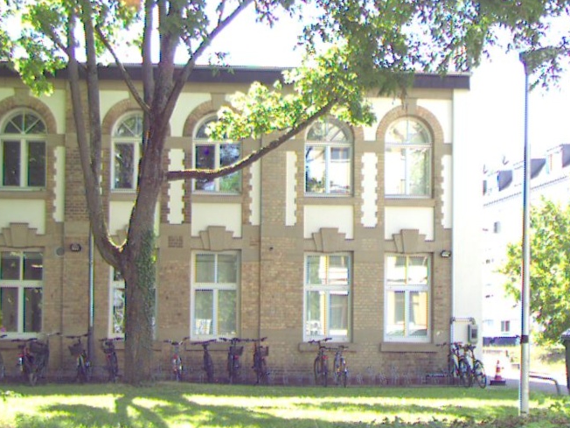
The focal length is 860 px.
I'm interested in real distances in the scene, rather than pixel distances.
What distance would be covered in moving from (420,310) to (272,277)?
13.4ft

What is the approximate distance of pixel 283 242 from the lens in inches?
876

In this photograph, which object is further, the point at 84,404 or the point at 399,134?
the point at 399,134

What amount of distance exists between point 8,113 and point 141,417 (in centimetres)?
1605

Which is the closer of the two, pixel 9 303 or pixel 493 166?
pixel 9 303

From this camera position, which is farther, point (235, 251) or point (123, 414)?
point (235, 251)

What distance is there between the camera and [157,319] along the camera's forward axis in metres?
21.7

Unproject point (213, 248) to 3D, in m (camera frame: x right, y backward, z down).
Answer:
(-1.86, -22.34, 0.85)

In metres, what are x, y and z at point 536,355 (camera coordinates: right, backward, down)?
(10.27, -35.35, 5.59)

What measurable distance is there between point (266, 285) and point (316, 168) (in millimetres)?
7229

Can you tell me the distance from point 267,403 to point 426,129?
41.4 ft

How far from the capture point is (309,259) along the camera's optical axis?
75.4 feet

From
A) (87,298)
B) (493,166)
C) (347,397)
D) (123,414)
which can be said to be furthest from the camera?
(493,166)

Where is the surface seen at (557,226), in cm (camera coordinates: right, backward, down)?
(1165, -3764, 55)

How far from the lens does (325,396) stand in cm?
1342

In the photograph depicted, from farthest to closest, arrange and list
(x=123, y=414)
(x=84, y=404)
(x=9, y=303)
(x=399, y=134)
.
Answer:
(x=9, y=303)
(x=399, y=134)
(x=84, y=404)
(x=123, y=414)

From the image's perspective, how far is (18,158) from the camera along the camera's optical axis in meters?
22.2

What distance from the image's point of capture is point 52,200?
21813 mm

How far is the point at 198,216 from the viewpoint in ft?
72.7

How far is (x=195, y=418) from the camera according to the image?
34.3 ft

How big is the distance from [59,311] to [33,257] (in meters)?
3.45

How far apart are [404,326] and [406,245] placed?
2.13 meters

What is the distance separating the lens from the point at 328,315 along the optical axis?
22.9 m
